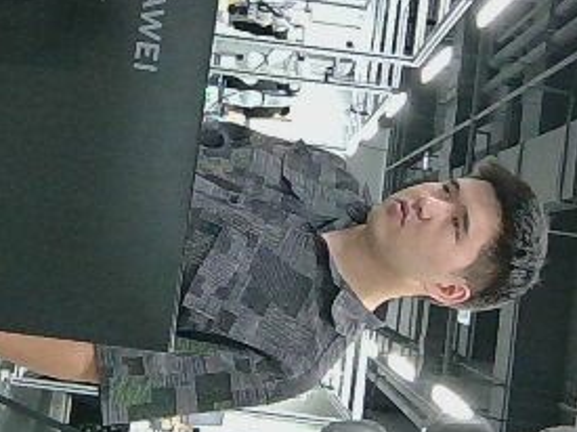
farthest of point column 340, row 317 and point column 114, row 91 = point column 340, row 317
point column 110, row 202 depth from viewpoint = 78.2 centimetres
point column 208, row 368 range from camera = 116.1 centimetres
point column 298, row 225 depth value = 126.7 centimetres
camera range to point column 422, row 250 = 121.1 centimetres
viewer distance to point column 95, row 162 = 78.2 centimetres
